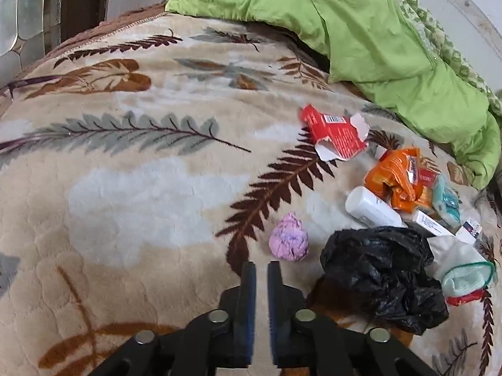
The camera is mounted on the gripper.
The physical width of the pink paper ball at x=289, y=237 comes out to 1.2 inches.
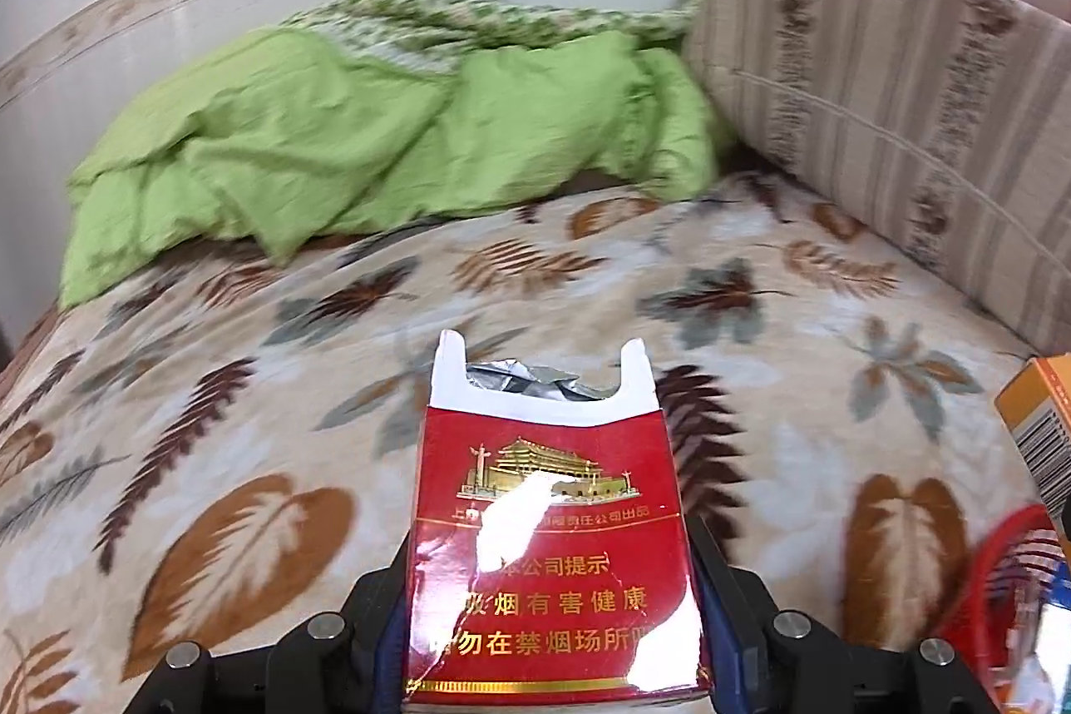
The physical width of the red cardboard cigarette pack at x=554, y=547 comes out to 2.1 inches.
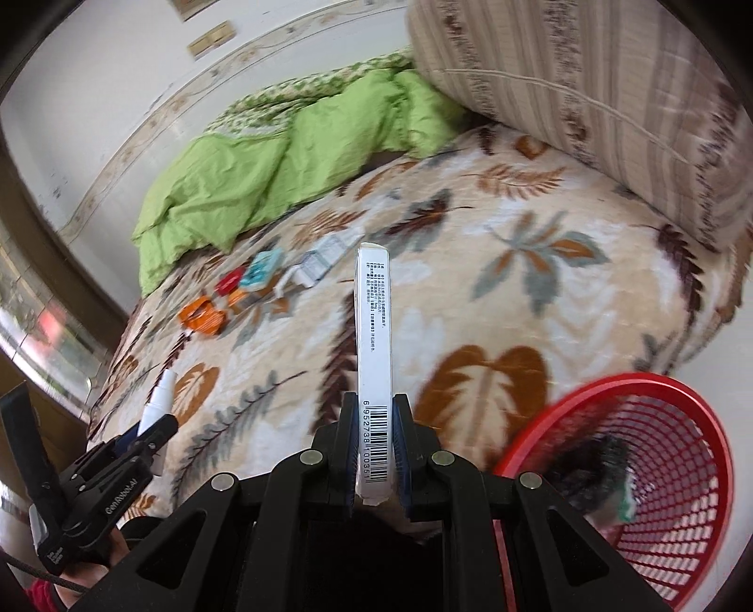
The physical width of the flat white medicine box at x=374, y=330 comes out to 0.5 inches.
